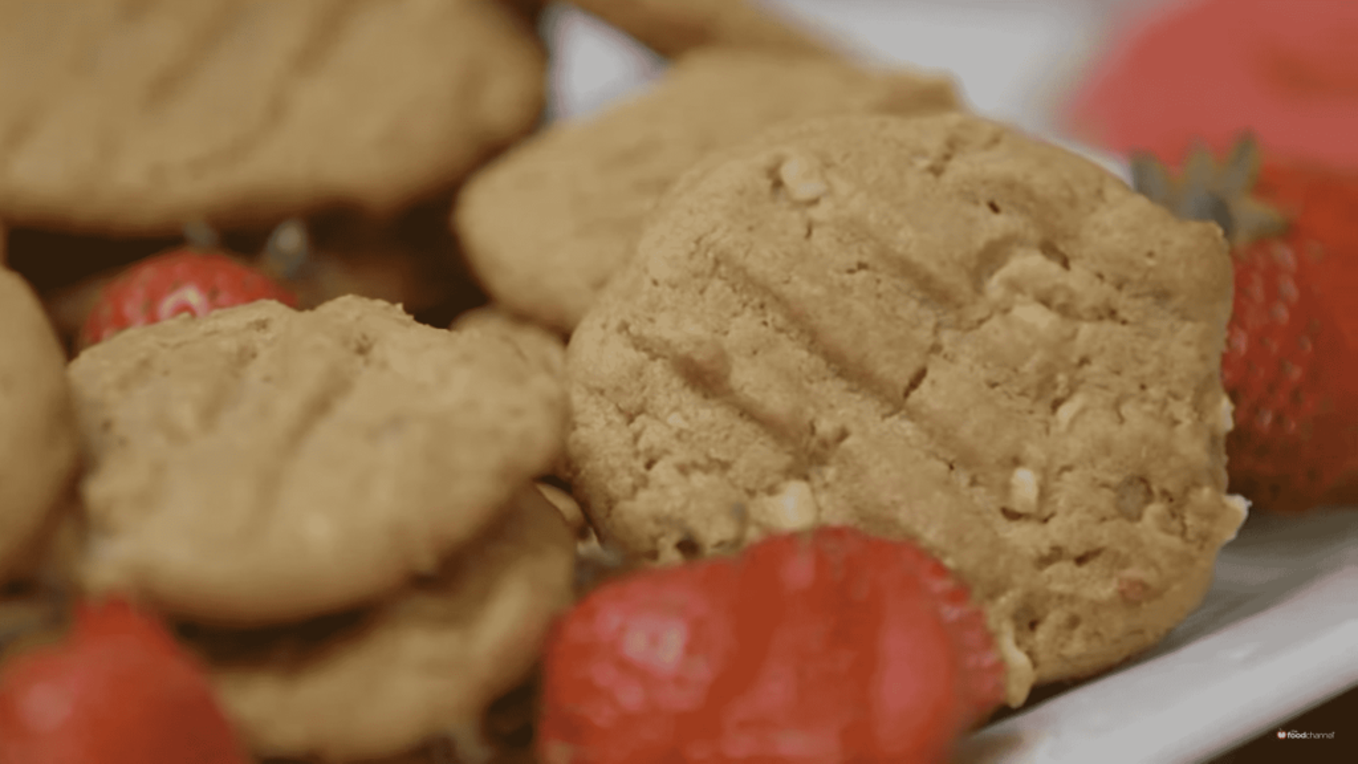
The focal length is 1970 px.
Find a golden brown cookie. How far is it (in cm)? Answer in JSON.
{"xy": [926, 376], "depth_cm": 19.7}
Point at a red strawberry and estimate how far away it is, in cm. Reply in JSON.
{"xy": [177, 291], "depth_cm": 22.2}
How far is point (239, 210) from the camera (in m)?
0.244
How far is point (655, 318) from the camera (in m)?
0.197
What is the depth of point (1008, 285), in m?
0.199
